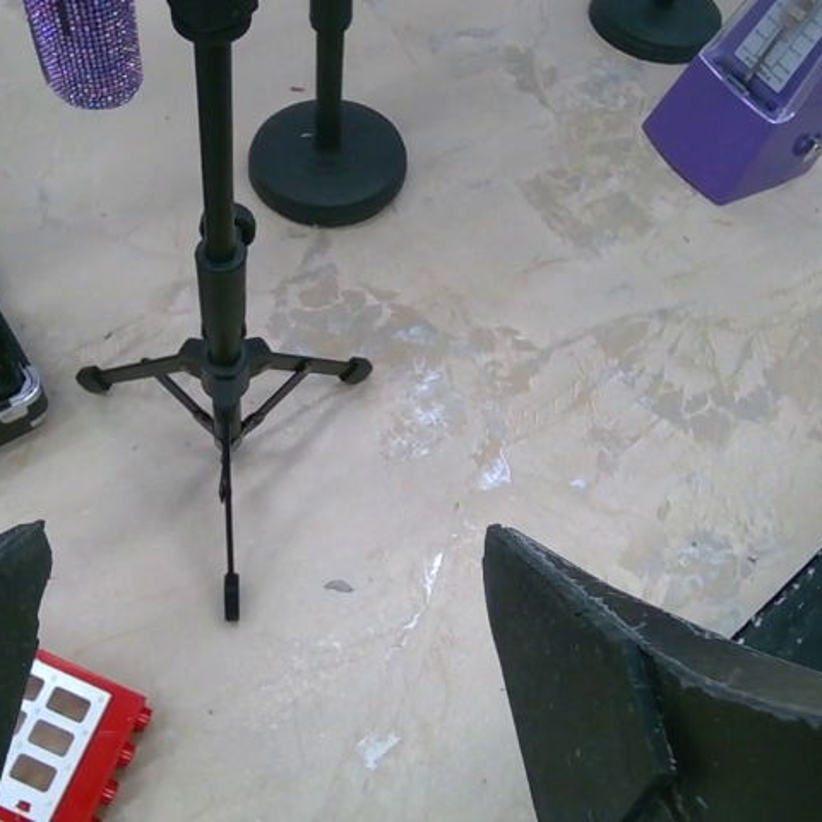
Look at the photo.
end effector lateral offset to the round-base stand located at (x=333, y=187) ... Right 27 mm
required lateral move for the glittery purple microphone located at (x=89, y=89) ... Left
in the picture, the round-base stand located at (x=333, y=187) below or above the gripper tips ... Above
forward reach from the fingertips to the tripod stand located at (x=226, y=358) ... 152 mm
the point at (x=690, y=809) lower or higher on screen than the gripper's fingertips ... Lower
